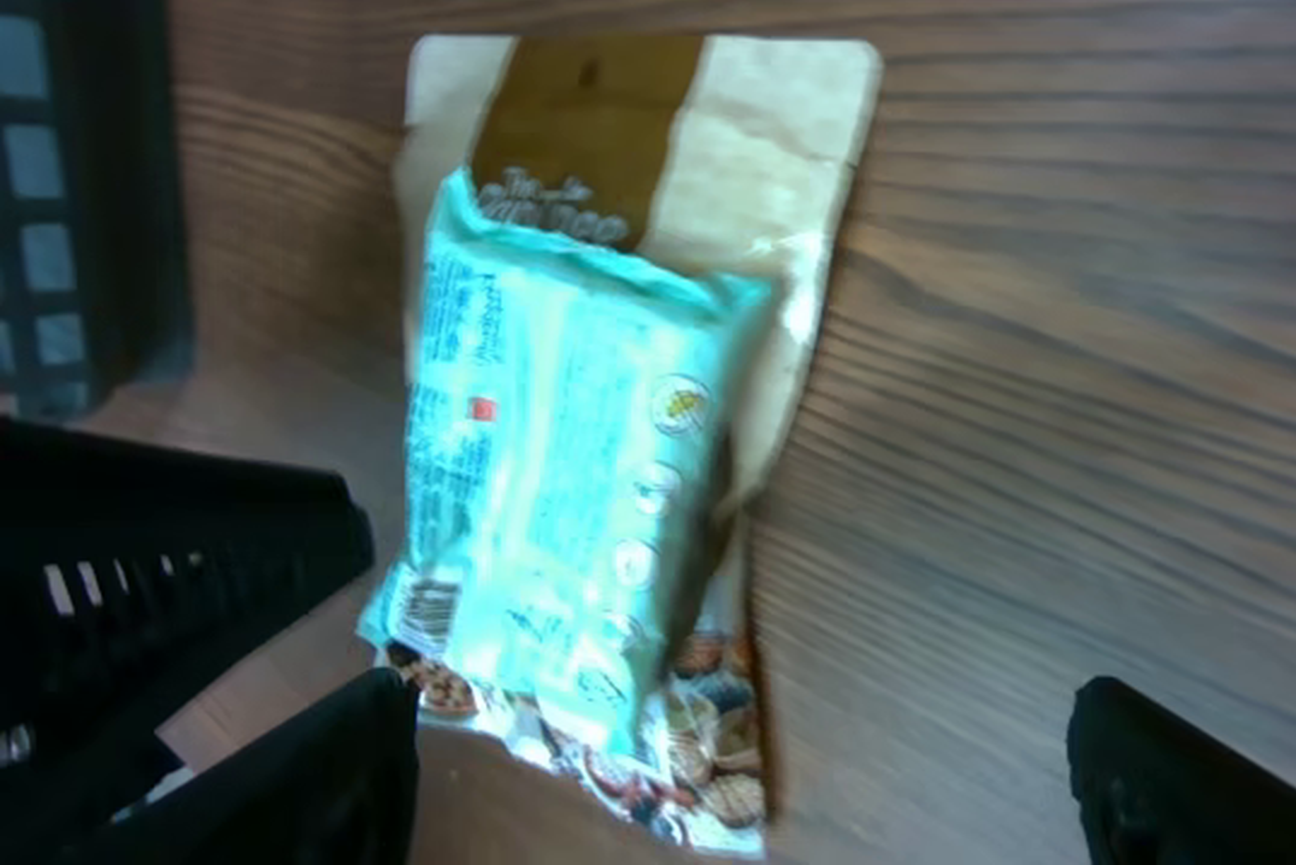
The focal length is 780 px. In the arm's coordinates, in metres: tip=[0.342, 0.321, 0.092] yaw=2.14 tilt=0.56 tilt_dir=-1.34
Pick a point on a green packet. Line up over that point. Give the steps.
Green packet: at (586, 348)
Where the gripper would land: (987, 489)
Error right in the image ~ -0.072 m
Error up in the image ~ 0.033 m
Image right, in the arm's axes = (cos(yaw), sin(yaw)) = (cos(2.14), sin(2.14)) = (-0.539, 0.842)
Image up, in the arm's axes = (-sin(yaw), cos(yaw)) = (-0.842, -0.539)
Move = error right * image right + error up * image up = -0.072 * (-0.539, 0.842) + 0.033 * (-0.842, -0.539) = (0.011, -0.078) m
New position = tip + move = (0.342, 0.321) + (0.011, -0.078) = (0.353, 0.243) m
Distance to move = sqrt(0.011**2 + (-0.078)**2) = 0.079 m
Lined up to begin with (within 0.02 m)? 0.079 >= 0.02, so no
